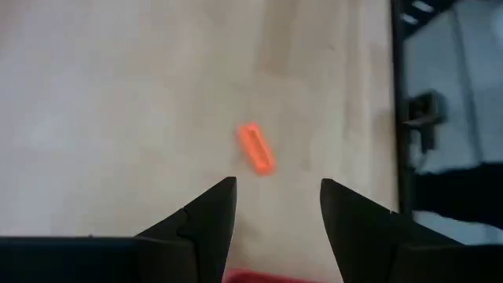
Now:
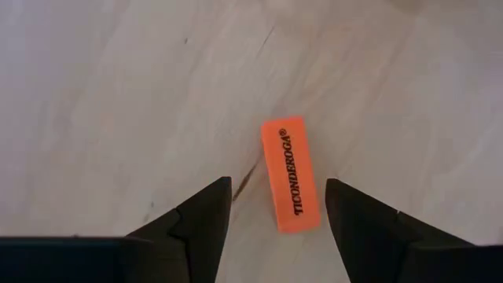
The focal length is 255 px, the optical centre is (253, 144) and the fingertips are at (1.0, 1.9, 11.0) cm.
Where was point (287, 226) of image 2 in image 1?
[260, 174]
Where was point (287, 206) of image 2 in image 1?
[258, 163]
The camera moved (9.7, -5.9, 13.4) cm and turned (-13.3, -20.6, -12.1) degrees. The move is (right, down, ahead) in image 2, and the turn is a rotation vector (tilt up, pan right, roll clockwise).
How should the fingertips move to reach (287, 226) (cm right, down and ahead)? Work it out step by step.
Same point in image 1: (260, 174)
Lens distortion: small
Without the rotation = (260, 174) rotated by (13.3, 20.6, 12.1) degrees = (356, 126)
Disparity in y = 126 − 226 = -100 px
Pixels from centre = 126 − 144 = -18 px
Depth = (focal length × move down − pixels from centre × move ahead) / disparity = (255 × (-5.9) − (-18) × 13.4) / (-100) = (-1504.5 − (-241.2)) / (-100) = -1263.3 / (-100) = 12.6 cm
Right of the camera = (x − centre x) × depth / focal length = (287 − 253) × 12.6 / 255 = 1.7 cm
Down from the camera = (y − centre y) × depth / focal length = (226 − 144) × 12.6 / 255 = 4.1 cm
From the fingertips = (right, down, depth) − fingertips = (1.7, 4.1, 12.6) − (1.0, 1.9, 11.0) = (0.7, 2.2, 1.6) cm
Would the fingertips close on that exact spot? no
